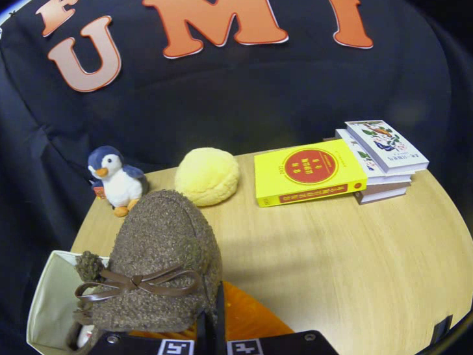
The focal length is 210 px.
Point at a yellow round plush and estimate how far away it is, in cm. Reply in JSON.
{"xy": [207, 175], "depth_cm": 48.4}
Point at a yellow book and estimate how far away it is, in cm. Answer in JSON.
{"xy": [308, 173], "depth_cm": 46.3}
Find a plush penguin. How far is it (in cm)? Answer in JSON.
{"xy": [116, 179], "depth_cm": 55.8}
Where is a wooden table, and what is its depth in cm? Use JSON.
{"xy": [363, 267], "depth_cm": 31.4}
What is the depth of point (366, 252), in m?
0.332
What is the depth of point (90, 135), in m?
0.765
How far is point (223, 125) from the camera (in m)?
0.661
